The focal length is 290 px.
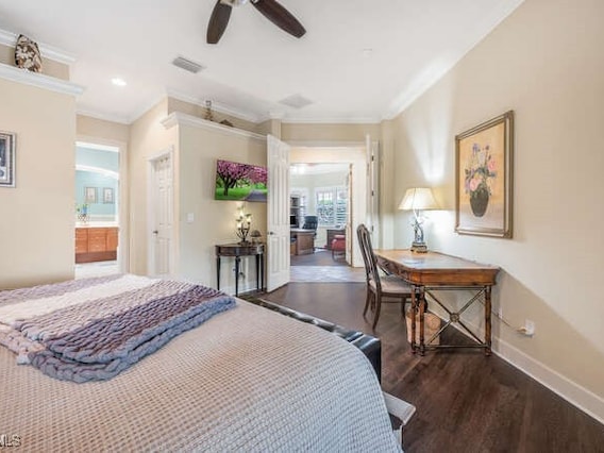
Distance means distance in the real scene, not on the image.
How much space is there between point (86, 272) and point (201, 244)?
3.21 metres

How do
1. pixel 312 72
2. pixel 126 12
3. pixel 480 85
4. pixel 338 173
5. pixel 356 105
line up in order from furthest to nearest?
pixel 338 173
pixel 356 105
pixel 312 72
pixel 480 85
pixel 126 12

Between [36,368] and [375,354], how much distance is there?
1236 mm

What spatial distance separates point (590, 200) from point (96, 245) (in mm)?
7844

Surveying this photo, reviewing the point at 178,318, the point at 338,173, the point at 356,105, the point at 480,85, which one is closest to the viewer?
the point at 178,318

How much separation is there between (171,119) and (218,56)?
1078mm

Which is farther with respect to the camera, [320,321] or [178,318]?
[320,321]

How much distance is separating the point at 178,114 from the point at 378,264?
117 inches

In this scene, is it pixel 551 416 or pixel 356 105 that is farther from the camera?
pixel 356 105

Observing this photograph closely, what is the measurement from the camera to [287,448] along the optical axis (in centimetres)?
73

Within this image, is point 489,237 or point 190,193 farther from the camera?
point 190,193

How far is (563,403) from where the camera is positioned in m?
1.84

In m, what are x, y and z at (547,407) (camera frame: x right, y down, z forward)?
(1.43, 1.06, 1.79)

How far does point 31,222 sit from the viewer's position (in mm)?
2377

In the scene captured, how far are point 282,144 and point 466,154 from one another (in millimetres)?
2553

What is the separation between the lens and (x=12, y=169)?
7.42 ft

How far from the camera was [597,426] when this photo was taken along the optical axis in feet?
5.41

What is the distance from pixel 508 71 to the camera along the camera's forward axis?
2.34 m

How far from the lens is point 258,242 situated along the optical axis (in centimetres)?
431

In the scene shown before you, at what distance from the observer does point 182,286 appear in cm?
163

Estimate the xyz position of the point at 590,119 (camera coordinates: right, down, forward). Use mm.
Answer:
(1658, -617, 1774)

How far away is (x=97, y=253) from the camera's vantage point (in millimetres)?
6381

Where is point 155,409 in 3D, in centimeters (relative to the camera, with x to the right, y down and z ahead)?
(-34, 43, 66)
